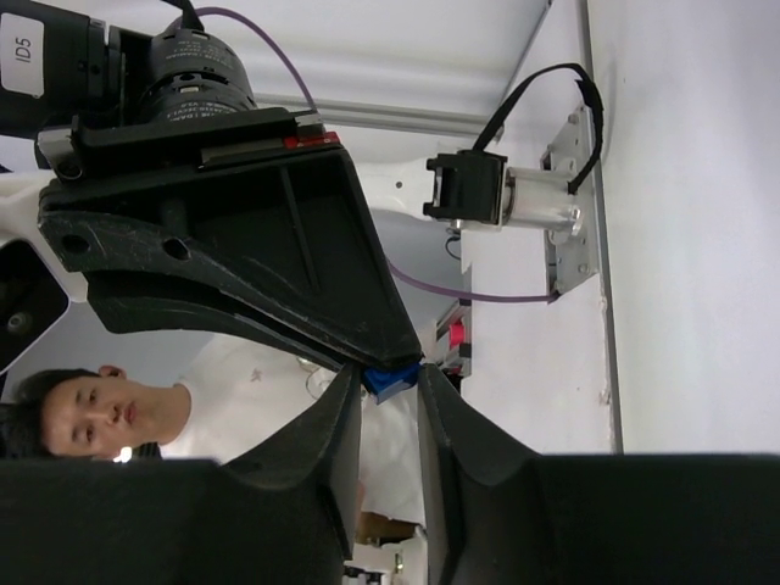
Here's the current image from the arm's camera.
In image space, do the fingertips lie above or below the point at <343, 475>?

Above

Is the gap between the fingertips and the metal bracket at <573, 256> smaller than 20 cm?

Nope

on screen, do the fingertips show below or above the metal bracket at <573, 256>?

Below

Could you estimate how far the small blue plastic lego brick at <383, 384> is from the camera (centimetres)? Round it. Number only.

14

